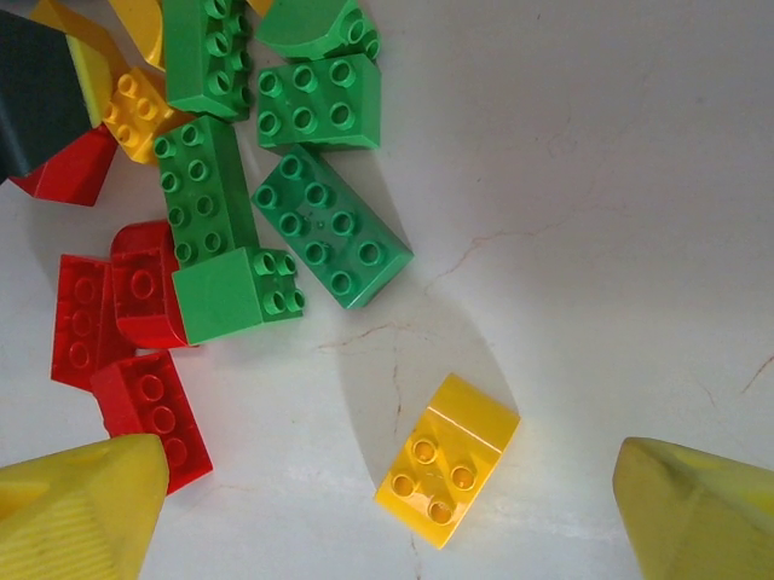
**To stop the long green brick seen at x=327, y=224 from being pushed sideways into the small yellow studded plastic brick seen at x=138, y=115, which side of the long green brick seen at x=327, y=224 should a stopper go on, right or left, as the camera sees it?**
left

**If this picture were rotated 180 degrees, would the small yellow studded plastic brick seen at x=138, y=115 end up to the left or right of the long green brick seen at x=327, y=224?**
right

